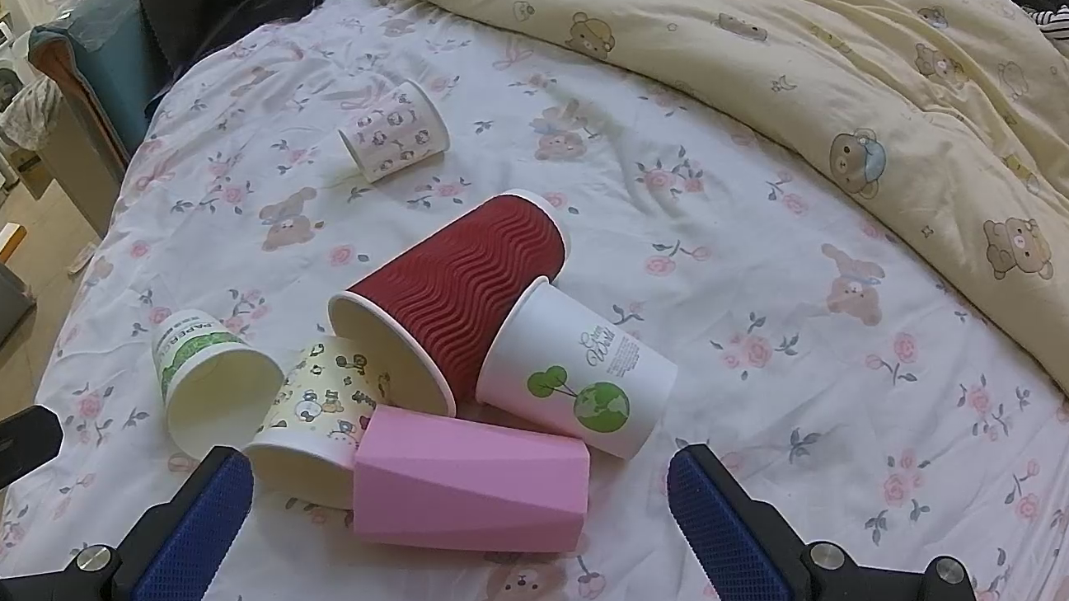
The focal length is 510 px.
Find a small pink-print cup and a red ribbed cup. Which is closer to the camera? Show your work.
Small pink-print cup: pixel (394, 131), depth ≈ 37.4 cm
Red ribbed cup: pixel (456, 302), depth ≈ 23.4 cm
Comparison: 23.4 < 37.4
Answer: red ribbed cup
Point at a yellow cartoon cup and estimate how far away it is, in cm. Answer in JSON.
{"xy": [316, 410], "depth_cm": 22.0}
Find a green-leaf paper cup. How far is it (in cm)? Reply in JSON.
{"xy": [208, 381], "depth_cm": 23.7}
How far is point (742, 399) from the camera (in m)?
0.242
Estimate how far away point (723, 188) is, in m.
0.330
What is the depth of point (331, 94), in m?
0.505
